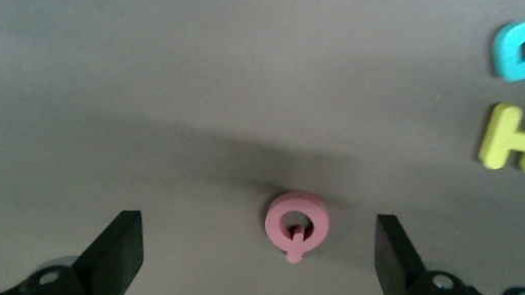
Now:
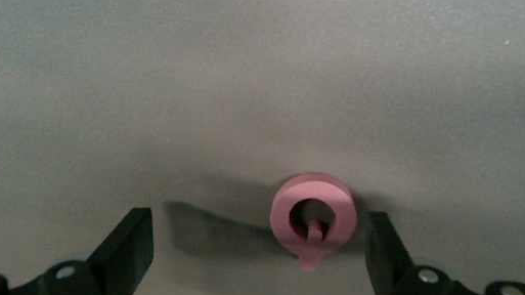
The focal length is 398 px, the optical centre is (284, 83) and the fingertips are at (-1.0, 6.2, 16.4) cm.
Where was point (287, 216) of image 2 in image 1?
[277, 222]
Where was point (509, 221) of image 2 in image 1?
[442, 228]
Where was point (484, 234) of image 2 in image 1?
[425, 236]
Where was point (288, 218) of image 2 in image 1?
[278, 224]
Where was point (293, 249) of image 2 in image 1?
[281, 246]
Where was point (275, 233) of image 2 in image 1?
[269, 234]
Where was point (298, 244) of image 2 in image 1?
[285, 243]
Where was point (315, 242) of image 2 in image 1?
[298, 242]
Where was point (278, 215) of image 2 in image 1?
[271, 221]
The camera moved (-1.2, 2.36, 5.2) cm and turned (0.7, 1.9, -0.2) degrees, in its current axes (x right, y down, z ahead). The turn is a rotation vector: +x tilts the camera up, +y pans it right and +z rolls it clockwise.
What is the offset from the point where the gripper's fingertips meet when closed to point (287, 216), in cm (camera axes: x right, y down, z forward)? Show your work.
In image 1: (277, 222)
Lens distortion: small
With the camera's turn undone = (277, 222) rotated by (-0.7, -1.9, 0.2) degrees = (263, 228)
Parallax in x = 263 − 287 = -24 px
Pixels from centre = 263 − 284 = -21 px
Depth = (focal length × move right − pixels from centre × move ahead) ÷ parallax = (398 × (-1.2) − (-21) × 5.2) ÷ (-24) = (-477.6 − (-109.2)) ÷ (-24) = -368.4 ÷ (-24) = 15.3 cm
Right of the camera = (x − centre x) × depth ÷ focal length = (287 − 284) × 15.3 ÷ 398 = 0.1 cm
Down from the camera = (y − centre y) × depth ÷ focal length = (216 − 83) × 15.3 ÷ 398 = 5.1 cm
From the fingertips = (right, down, depth) − fingertips = (0.1, 5.1, 15.3) − (-1.0, 6.2, 16.4) = (1.1, -1.1, -1.1) cm
Between the fingers? maybe
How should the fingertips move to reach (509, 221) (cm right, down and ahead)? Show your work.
In image 1: (442, 228)
Lens distortion: small
With the camera's turn undone = (442, 228) rotated by (-0.7, -1.9, 0.2) degrees = (427, 232)
Parallax in x = 427 − 509 = -82 px
Pixels from centre = 427 − 284 = 143 px
Depth = (focal length × move right − pixels from centre × move ahead) ÷ parallax = (398 × (-1.2) − 143 × 5.2) ÷ (-82) = (-477.6 − 743.6) ÷ (-82) = -1221.2 ÷ (-82) = 14.9 cm
Right of the camera = (x − centre x) × depth ÷ focal length = (509 − 284) × 14.9 ÷ 398 = 8.4 cm
Down from the camera = (y − centre y) × depth ÷ focal length = (221 − 83) × 14.9 ÷ 398 = 5.2 cm
From the fingertips = (right, down, depth) − fingertips = (8.4, 5.2, 14.9) − (-1.0, 6.2, 16.4) = (9.4, -1.0, -1.5) cm
Between the fingers? no
